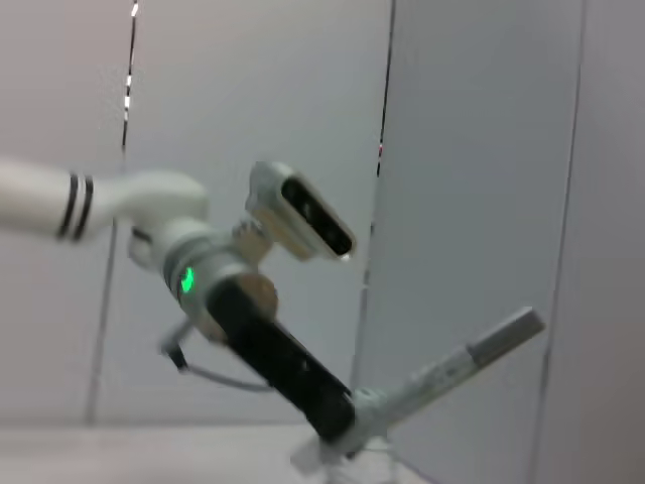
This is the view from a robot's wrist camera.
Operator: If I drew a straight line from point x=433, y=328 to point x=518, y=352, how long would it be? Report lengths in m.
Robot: 0.164m.
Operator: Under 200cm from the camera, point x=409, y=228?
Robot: Yes.
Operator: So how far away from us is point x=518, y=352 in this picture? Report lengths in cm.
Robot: 70.4cm.
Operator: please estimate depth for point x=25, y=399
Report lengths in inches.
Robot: 32.6in.
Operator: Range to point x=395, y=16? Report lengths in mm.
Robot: 991mm.
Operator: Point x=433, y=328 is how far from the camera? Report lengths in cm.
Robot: 85.1cm.
